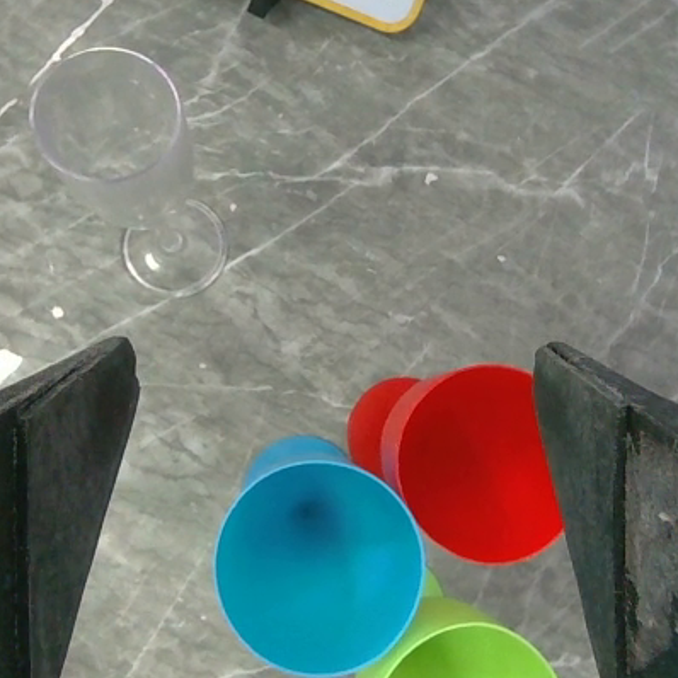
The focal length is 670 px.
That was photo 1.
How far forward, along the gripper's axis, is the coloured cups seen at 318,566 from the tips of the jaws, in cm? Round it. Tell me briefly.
The coloured cups seen at 318,566: 2 cm.
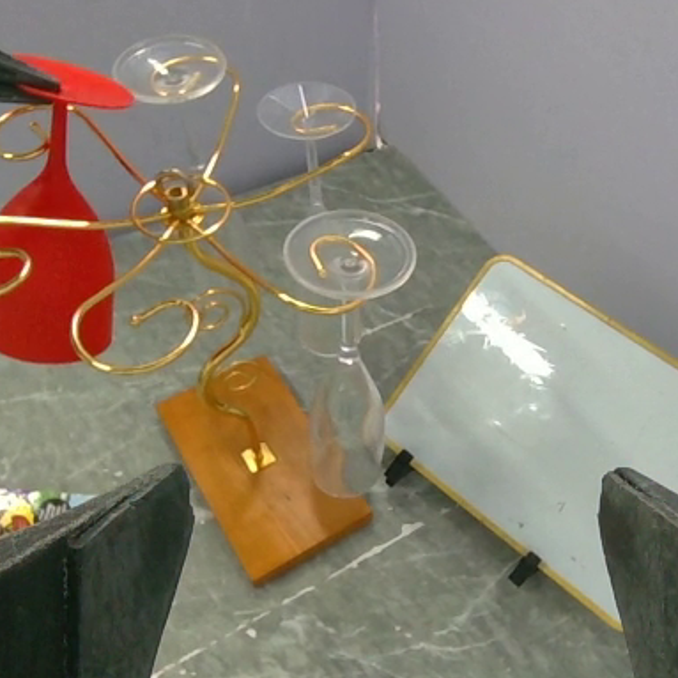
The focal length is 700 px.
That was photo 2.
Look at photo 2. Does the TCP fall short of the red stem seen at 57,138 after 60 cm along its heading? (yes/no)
No
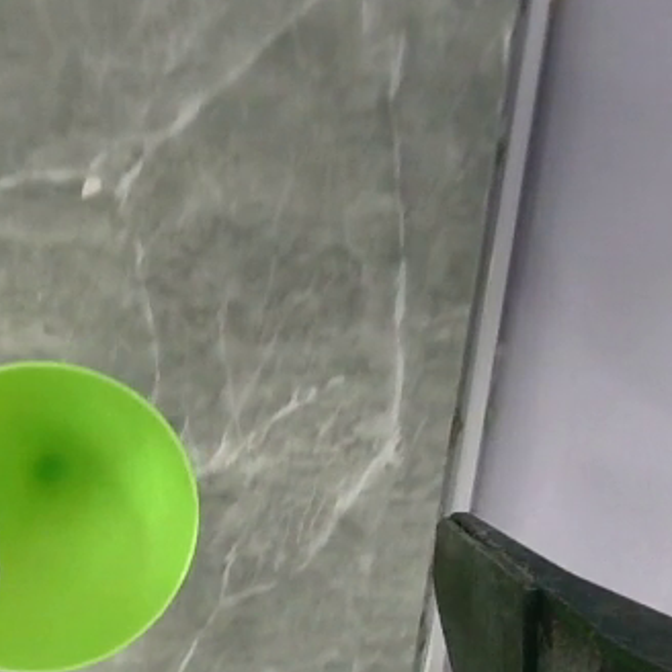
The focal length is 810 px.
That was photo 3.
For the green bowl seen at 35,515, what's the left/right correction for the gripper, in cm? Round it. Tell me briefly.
8 cm to the left, approximately.
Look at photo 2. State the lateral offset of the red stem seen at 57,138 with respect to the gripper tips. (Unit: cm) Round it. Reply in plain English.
Roughly 21 cm to the left for the red stem seen at 57,138.
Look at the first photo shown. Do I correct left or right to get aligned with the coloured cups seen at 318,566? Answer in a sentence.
That's left.
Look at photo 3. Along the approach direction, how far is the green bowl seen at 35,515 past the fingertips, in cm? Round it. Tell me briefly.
8 cm or so.
